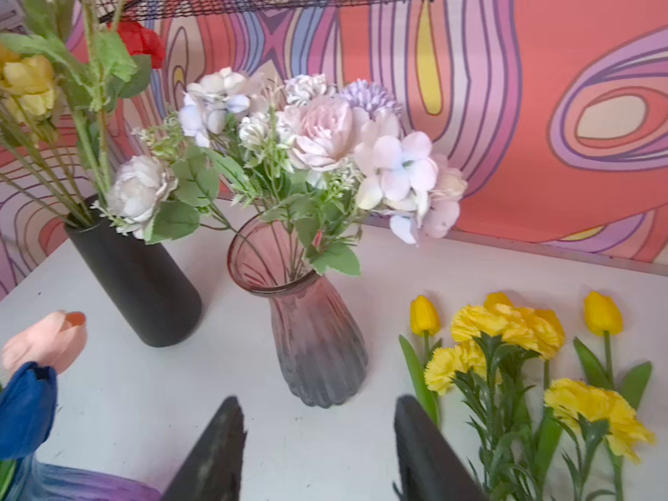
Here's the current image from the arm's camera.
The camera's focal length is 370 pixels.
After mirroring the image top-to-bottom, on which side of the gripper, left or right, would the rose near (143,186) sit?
Left
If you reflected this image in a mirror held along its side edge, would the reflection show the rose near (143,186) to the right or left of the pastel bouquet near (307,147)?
Right
